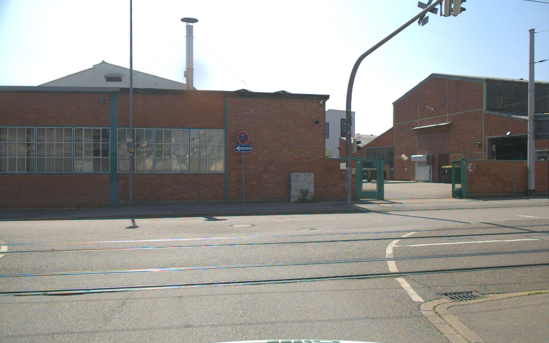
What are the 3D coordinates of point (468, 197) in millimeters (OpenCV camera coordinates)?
(10403, 1513, 25354)

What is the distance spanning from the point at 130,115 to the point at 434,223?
46.5ft

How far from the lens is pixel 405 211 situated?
64.1ft

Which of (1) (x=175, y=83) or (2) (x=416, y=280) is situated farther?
(1) (x=175, y=83)

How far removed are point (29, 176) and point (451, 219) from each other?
17831mm

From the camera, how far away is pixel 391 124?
45381 mm

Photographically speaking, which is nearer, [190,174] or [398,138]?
[190,174]

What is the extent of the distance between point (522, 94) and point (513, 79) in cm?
685

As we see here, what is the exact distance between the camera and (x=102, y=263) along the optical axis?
7.71m

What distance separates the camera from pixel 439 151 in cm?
3874

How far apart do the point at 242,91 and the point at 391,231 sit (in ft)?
48.5

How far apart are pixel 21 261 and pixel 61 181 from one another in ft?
45.6

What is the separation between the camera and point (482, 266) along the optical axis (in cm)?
726

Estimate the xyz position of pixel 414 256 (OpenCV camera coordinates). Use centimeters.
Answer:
(239, 148, 816)

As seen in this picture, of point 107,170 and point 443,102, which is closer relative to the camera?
point 107,170

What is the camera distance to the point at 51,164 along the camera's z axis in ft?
69.3

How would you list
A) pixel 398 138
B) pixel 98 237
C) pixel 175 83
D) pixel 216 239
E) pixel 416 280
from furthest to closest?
pixel 398 138
pixel 175 83
pixel 98 237
pixel 216 239
pixel 416 280

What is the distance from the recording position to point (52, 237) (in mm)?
11374

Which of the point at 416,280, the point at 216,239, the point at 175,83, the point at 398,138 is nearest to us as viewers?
the point at 416,280

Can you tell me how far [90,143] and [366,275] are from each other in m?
17.4

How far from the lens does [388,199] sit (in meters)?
24.2

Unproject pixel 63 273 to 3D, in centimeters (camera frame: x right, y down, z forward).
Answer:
(-337, 155, 721)

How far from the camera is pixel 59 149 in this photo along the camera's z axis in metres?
21.2
